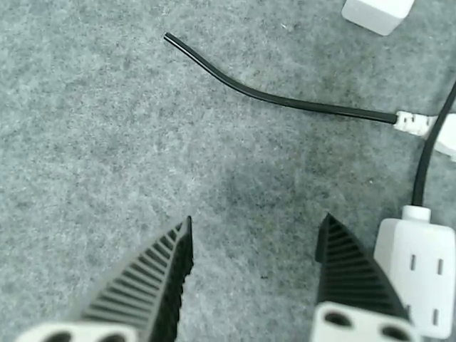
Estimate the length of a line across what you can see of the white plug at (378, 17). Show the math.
True span ≈ 3.1 cm
Edge pixels: (344, 17), (405, 17)
Span in the image = 405 - 344 = 61 px
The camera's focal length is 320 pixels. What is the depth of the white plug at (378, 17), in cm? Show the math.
Depth = focal length × true span / span in the image = 320 × 3.1 / 61 = 16.3 cm
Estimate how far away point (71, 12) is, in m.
0.181
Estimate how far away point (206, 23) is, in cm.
18.0
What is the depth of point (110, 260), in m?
0.164
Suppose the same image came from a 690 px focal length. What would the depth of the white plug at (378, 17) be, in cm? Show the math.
Depth = focal length × true span / span in the image = 690 × 3.1 / 61 = 35.1 cm
